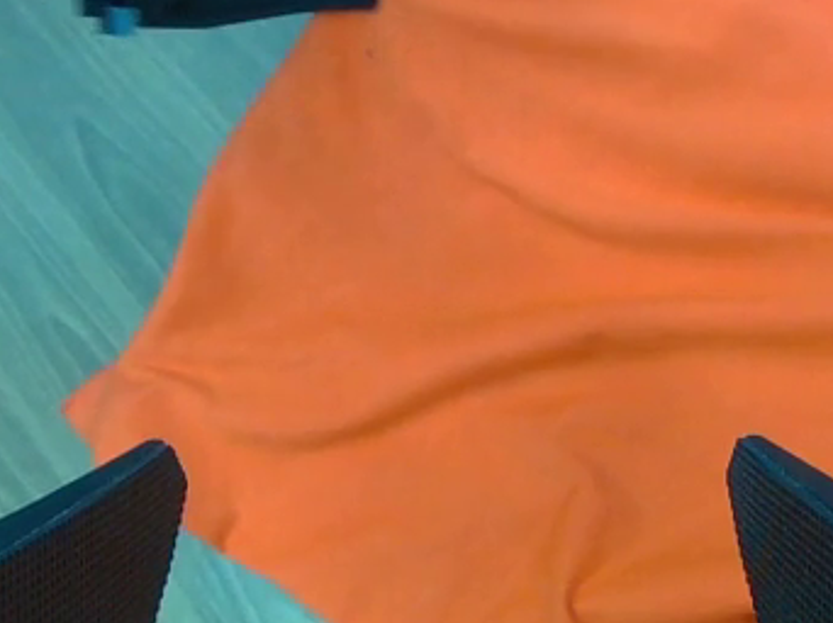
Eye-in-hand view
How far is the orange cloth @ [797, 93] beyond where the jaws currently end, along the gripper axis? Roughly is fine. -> About 21 cm along the axis.
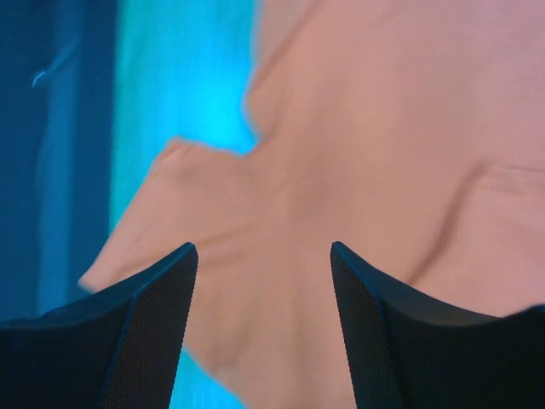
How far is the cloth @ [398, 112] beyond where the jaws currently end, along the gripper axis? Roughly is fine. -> About 15 cm along the axis.
